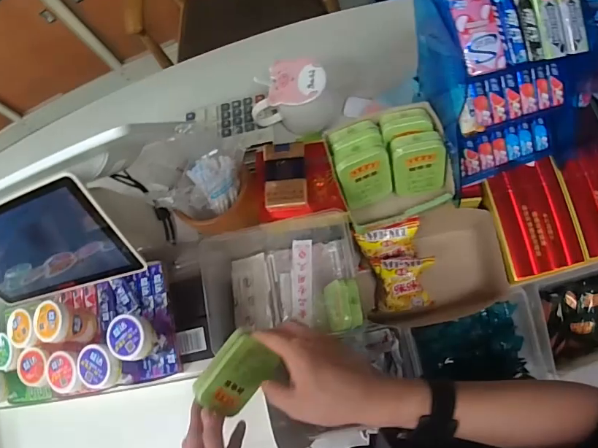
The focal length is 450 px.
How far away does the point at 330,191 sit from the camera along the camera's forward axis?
57.9 cm

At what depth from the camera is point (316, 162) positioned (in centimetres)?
58.5

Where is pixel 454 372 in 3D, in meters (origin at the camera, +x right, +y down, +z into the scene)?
(0.256, 0.235, 0.670)

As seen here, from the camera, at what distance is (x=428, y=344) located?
2.167 feet

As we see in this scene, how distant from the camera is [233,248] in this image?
2.059 ft

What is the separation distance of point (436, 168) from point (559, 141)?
0.195 metres

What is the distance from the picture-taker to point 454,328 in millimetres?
666

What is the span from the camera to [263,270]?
622 mm

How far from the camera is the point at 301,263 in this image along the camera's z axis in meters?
0.606

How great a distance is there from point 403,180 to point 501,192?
0.135m

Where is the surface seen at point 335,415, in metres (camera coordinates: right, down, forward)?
(0.031, 0.158, 0.346)

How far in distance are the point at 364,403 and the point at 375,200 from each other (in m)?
0.273

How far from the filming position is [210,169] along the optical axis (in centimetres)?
50.4

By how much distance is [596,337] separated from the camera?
64.0 cm

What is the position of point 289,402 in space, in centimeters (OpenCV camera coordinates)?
(-0.8, 15.6, 37.1)
